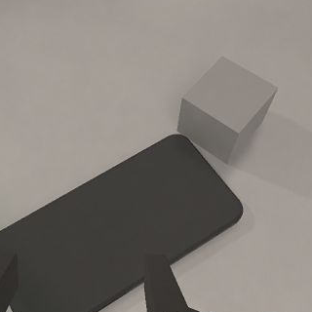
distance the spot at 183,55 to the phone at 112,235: 6.4 in
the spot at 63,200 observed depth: 11.0 in
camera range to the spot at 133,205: 11.1 in
